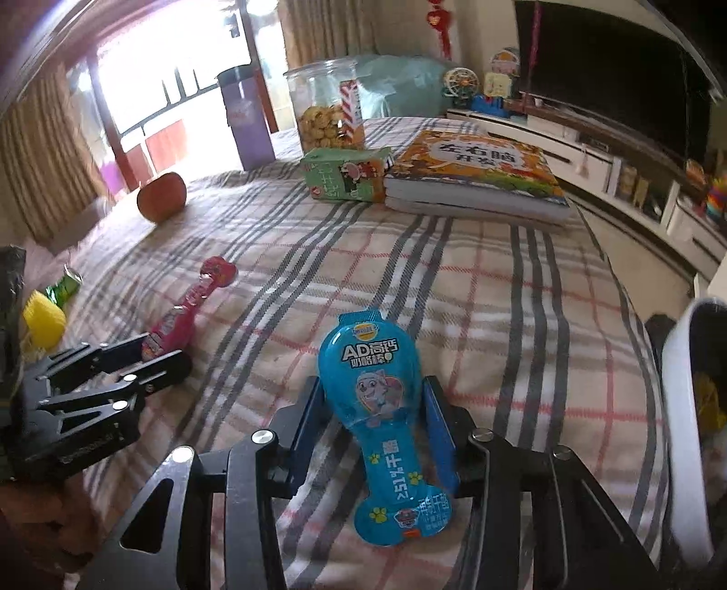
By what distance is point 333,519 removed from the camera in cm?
8.4

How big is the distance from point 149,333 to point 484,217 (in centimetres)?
25.7

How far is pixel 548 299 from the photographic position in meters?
0.13

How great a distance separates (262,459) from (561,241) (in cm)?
21.4

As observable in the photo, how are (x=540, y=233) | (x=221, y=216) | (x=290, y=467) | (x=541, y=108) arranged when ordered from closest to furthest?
(x=290, y=467) → (x=540, y=233) → (x=221, y=216) → (x=541, y=108)

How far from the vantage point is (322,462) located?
102 millimetres

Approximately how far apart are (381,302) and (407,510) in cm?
10.4

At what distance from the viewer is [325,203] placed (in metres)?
0.25

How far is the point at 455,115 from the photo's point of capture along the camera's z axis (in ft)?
4.73

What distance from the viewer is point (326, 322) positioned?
149mm

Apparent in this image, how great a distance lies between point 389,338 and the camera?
117mm

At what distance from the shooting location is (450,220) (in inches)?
7.86

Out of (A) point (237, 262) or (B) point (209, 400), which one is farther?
(A) point (237, 262)

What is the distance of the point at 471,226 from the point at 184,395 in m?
0.22

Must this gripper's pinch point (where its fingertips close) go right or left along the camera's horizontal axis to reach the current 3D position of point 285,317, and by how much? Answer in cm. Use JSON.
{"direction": "left", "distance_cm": 4.9}

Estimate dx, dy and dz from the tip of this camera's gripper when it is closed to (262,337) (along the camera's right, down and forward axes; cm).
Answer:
(-6.1, -2.2, 1.9)

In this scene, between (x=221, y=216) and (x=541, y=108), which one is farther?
(x=541, y=108)

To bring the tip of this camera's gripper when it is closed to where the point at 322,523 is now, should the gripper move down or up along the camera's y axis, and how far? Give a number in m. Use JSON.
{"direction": "down", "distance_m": 0.044}

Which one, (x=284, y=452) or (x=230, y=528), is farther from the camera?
(x=284, y=452)

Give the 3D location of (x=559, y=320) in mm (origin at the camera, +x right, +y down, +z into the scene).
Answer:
(96, 5, 119)

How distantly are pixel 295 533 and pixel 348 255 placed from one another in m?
0.16

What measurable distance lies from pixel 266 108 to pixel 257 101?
82.95 inches

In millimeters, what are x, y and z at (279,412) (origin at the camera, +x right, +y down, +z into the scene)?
(-31, 36, 90)

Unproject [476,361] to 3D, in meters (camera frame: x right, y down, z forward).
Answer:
(0.047, 0.022, 0.116)

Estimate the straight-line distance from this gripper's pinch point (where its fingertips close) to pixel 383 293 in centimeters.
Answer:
5.4

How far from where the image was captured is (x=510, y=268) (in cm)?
15.1

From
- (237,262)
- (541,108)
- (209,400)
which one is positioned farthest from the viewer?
(541,108)
